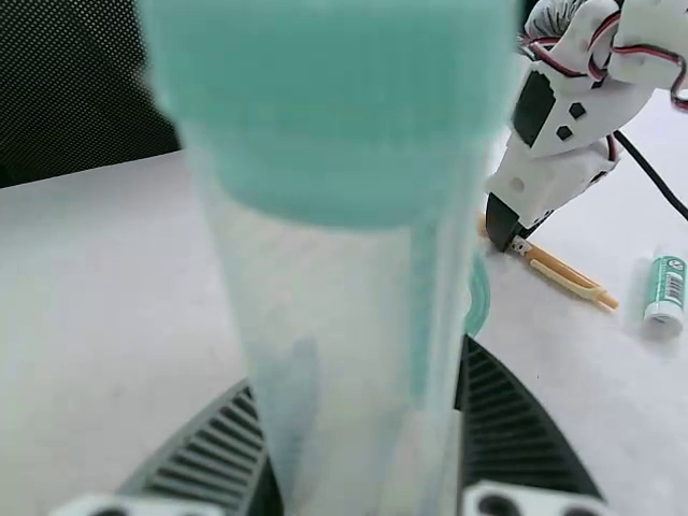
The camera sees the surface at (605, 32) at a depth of 208 mm.
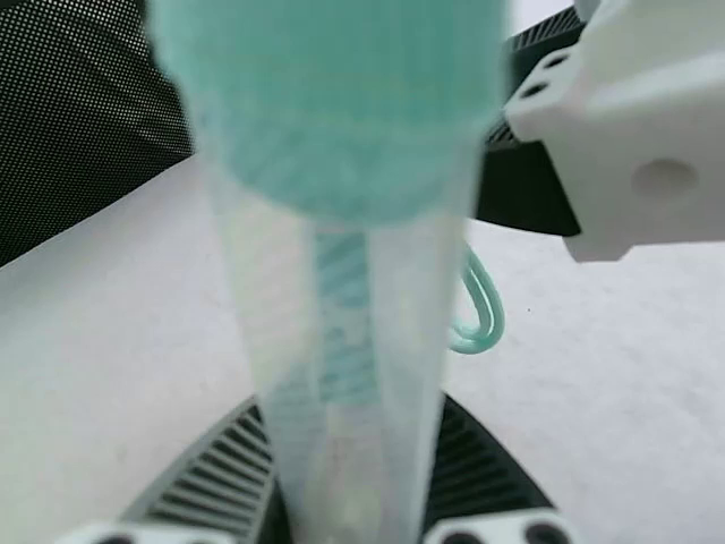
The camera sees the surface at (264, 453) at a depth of 124 mm.
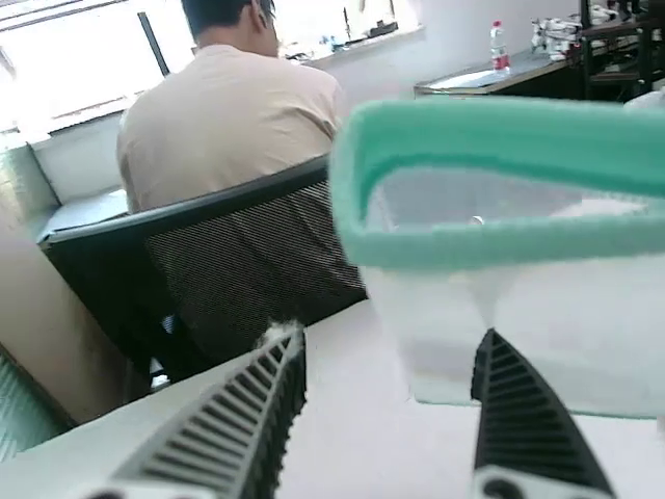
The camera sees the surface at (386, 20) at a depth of 2773 mm.
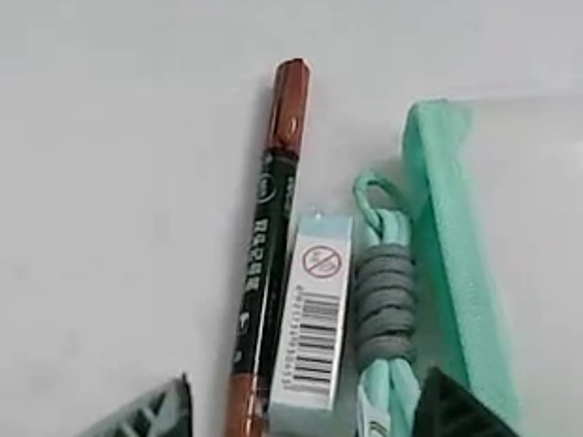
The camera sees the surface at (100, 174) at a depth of 274 mm.
